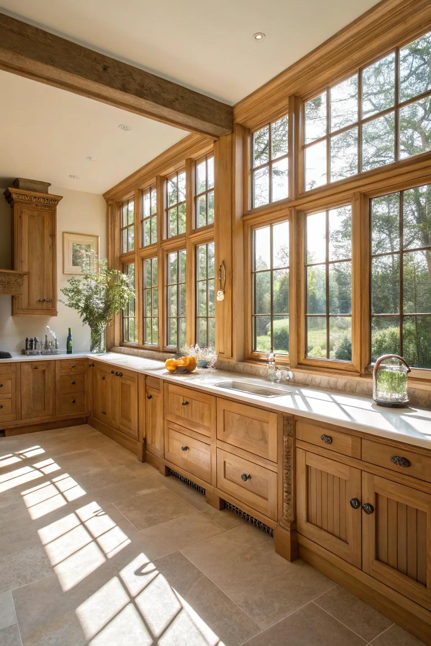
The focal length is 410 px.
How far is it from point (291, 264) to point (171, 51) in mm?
1739

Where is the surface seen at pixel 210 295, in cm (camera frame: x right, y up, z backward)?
(-5, 28, -423)

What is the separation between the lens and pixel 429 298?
7.66ft

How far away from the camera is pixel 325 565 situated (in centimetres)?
216

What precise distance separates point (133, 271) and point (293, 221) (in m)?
3.26

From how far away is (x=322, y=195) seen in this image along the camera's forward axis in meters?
2.91

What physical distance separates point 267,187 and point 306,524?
8.45 ft

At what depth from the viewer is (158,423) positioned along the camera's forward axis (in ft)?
11.8

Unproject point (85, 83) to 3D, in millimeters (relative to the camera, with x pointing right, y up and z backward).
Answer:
(-930, 1720, -2949)

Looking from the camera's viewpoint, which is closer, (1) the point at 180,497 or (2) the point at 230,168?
(1) the point at 180,497

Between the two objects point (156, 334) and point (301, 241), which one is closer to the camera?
point (301, 241)

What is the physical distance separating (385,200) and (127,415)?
308 centimetres

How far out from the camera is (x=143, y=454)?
3.87 m

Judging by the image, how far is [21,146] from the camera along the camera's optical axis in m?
4.41

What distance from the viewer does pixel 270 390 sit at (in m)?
2.91

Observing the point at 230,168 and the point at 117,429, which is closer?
the point at 230,168

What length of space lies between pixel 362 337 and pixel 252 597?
1600mm

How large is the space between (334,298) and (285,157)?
127 cm

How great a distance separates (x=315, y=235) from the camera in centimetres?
305

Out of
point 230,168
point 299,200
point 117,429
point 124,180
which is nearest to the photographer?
point 299,200

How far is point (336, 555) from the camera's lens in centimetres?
206

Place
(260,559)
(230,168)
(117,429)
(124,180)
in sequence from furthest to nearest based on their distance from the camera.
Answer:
(124,180) > (117,429) > (230,168) > (260,559)

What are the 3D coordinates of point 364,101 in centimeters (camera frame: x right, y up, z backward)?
(98, 146, -271)
